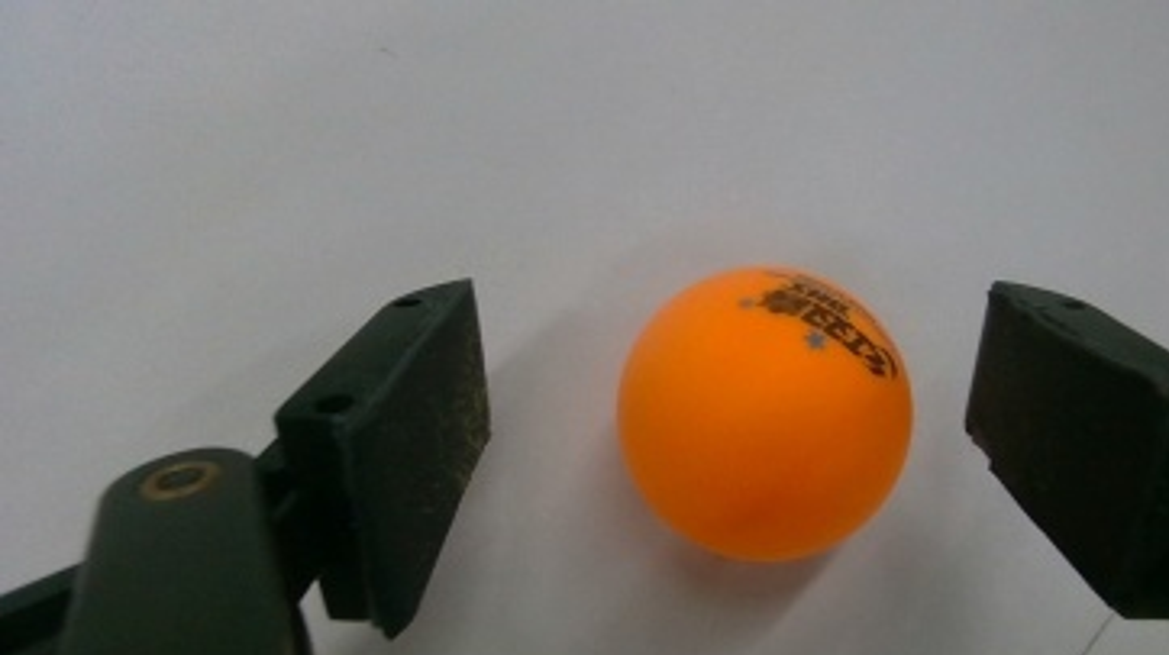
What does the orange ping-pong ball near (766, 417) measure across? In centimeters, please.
3.7 cm.
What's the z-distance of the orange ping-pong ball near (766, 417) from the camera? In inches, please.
3.2 in.
